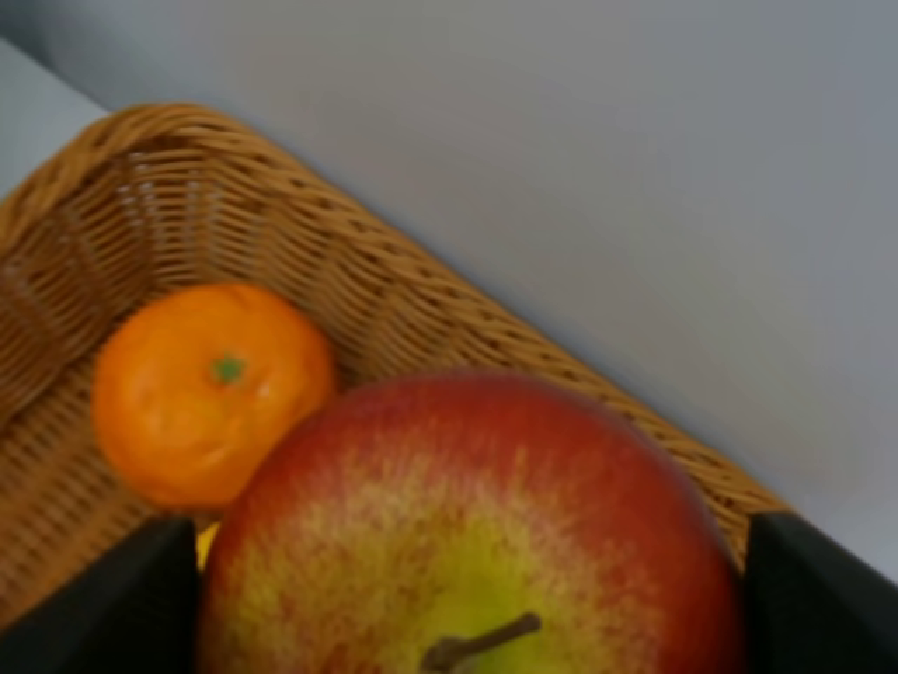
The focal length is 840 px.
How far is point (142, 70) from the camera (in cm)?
31.8
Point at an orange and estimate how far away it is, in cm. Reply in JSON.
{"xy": [211, 393], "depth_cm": 24.9}
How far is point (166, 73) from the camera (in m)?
0.309
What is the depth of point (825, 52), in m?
0.187
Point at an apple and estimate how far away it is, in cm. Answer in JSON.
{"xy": [470, 548], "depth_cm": 9.9}
